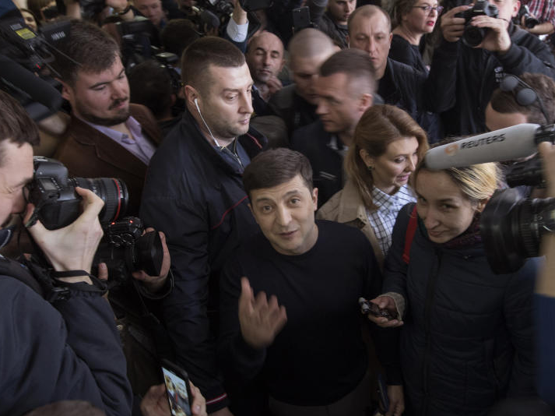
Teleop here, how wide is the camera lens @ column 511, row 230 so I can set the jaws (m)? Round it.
approximately 0.1m
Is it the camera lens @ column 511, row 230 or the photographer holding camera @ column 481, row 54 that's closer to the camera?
the camera lens
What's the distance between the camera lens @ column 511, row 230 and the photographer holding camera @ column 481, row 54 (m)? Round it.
approximately 1.3m
